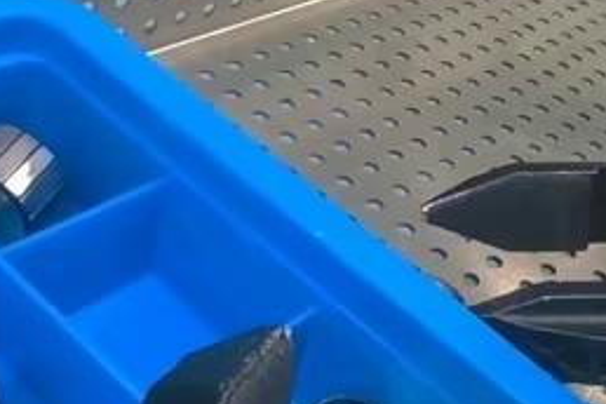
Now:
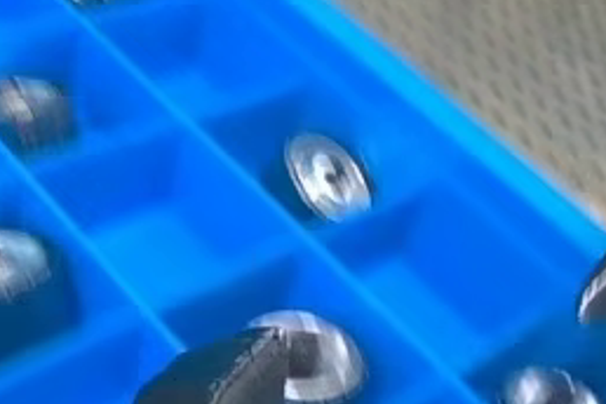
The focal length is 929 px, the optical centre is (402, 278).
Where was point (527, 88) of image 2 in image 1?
hidden
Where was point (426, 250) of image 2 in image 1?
out of view
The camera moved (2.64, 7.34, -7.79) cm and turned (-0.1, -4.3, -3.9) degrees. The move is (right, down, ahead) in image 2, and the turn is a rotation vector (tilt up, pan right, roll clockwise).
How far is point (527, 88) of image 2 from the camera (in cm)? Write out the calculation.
Match in image 1: hidden, so can't triangulate
Depth by eye ≈ 42.0 cm
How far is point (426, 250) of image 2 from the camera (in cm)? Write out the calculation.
Match in image 1: out of view, so can't triangulate
Depth by eye ≈ 29.4 cm
